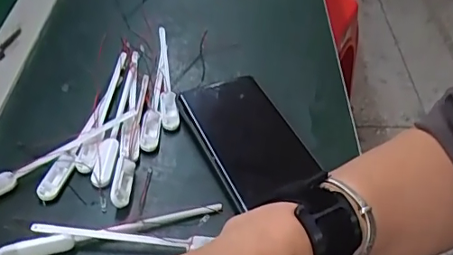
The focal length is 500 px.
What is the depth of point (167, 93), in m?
0.46
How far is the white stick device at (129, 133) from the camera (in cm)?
40.8
